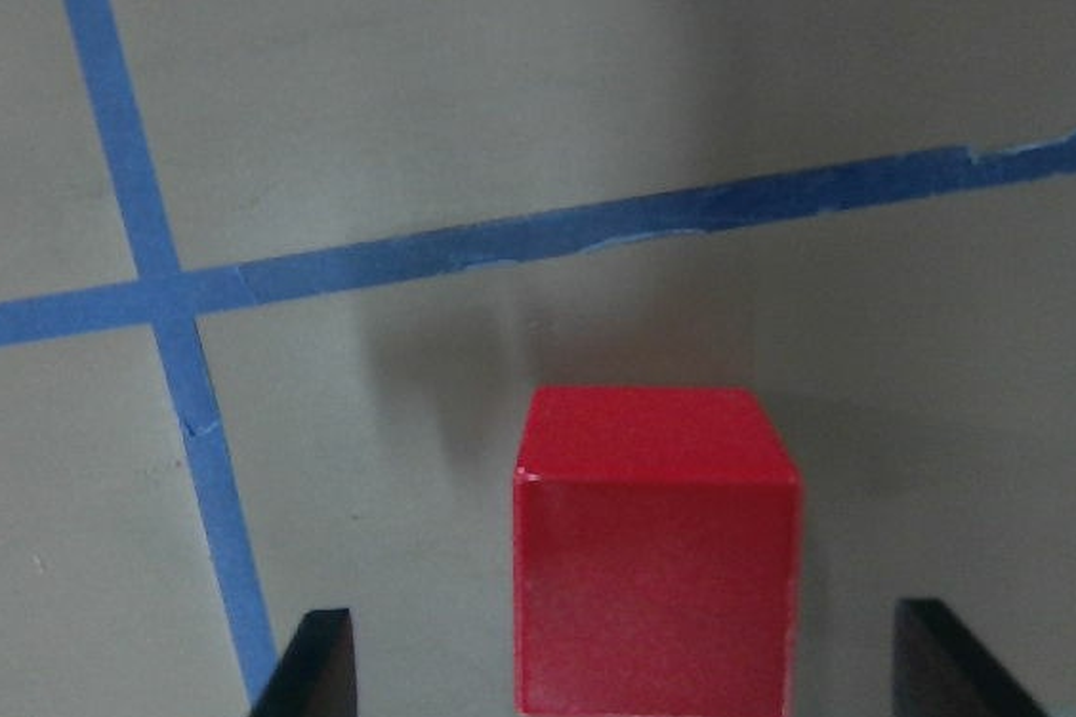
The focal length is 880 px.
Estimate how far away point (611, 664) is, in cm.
15.3
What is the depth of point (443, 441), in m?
0.203
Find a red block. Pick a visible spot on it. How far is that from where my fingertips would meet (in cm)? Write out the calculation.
Where the fingertips would meet: pixel (617, 624), depth ~ 16.0 cm
Red block: pixel (655, 494), depth ~ 14.7 cm
Ahead = object depth - fingertip depth = 14.7 - 16.0 = -1.3 cm
Right of the fingertips ~ 0.5 cm
Down from the fingertips ~ -2.6 cm
Total distance = sqrt(ahead**2 + right**2 + down**2) = sqrt((-1.3)**2 + 0.5**2 + (-2.6)**2) = 2.9 cm
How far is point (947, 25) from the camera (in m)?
0.180
